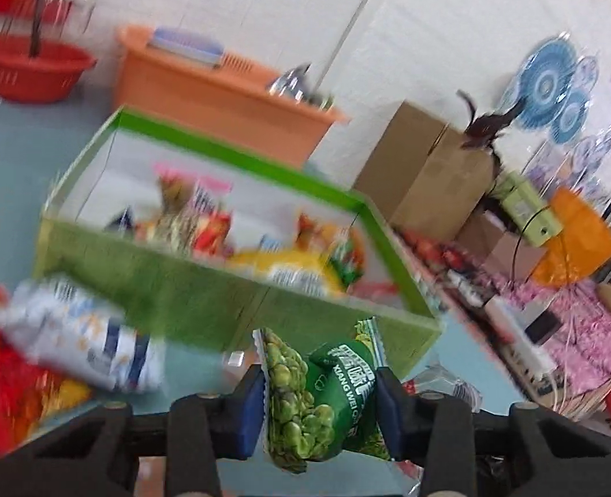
- Distance between the green pea packet near <310, 418> and pixel <537, 96> please
If it isn't there, say can't see it.
- 1.254 m.
- Guess how far pixel <89, 160> is from the lens.
- 0.291 m.
- Pixel <349, 388> nearer to the lens than the open green box near <194, 296>? (Y/N)
If it isn't there, say can't see it.
- Y.
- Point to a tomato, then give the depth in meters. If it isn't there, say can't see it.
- can't see it
- Point to a white-and-blue bag, then give the depth in meters. If it isn't there, say can't see it.
- <79, 342>, 0.173 m
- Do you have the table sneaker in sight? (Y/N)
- N.
- Give the pixel coordinates of an orange basin. If it isn't there, say can't see it.
- <218, 88>
